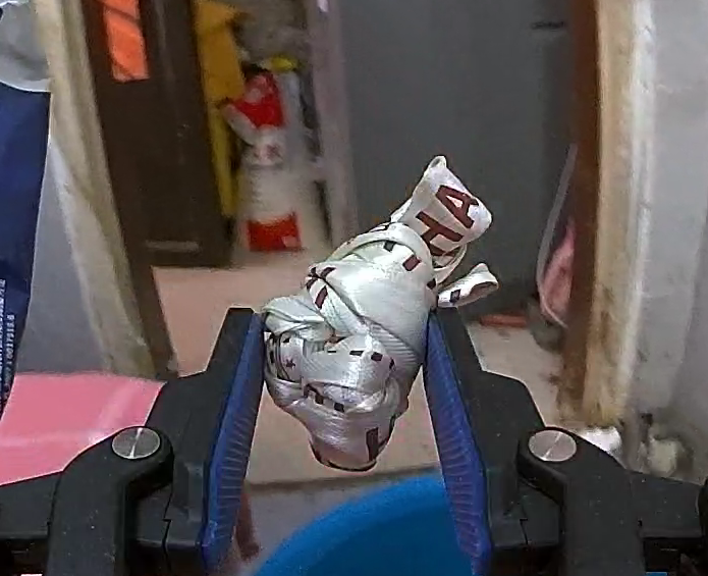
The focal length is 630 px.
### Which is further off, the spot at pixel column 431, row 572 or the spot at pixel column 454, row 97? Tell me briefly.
The spot at pixel column 454, row 97 is further.

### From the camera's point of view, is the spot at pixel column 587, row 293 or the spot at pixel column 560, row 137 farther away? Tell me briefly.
The spot at pixel column 560, row 137 sits farther back.

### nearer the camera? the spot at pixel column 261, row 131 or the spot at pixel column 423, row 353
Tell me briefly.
The spot at pixel column 423, row 353 is closest.

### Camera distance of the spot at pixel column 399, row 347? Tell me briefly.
112mm, roughly.

